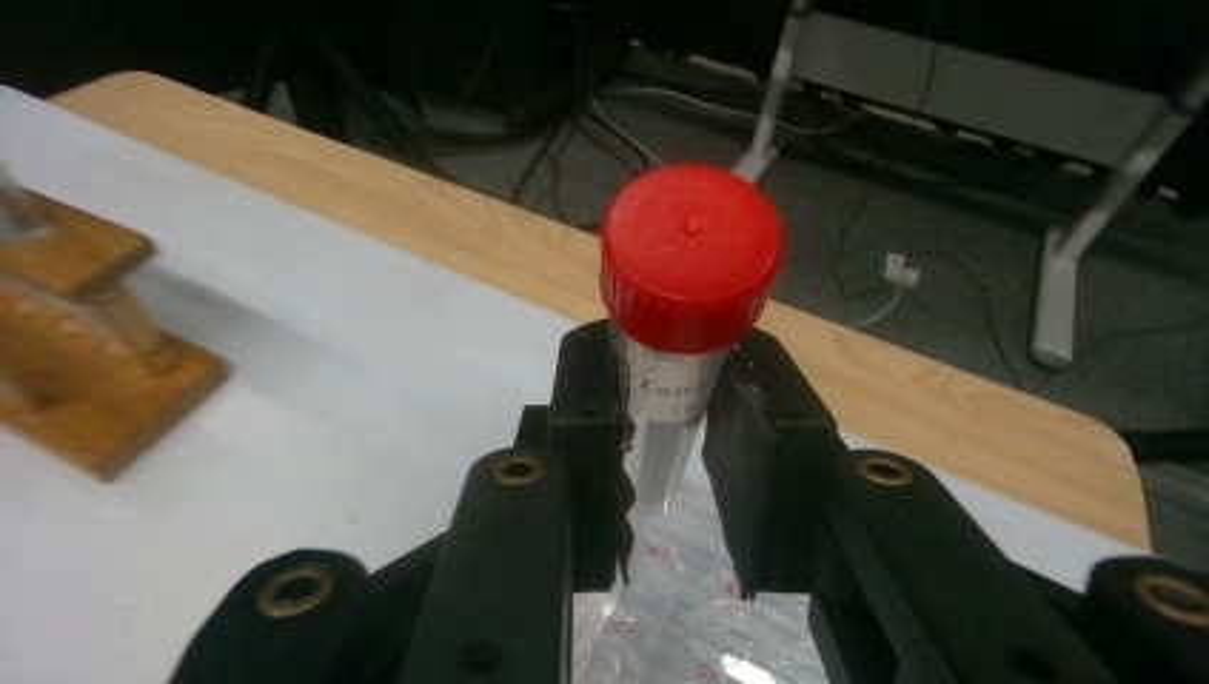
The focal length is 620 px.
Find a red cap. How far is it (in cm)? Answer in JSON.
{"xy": [691, 237], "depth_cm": 5.9}
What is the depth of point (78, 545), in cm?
24.2
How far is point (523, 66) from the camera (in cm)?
148.0
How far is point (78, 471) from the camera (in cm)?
26.4
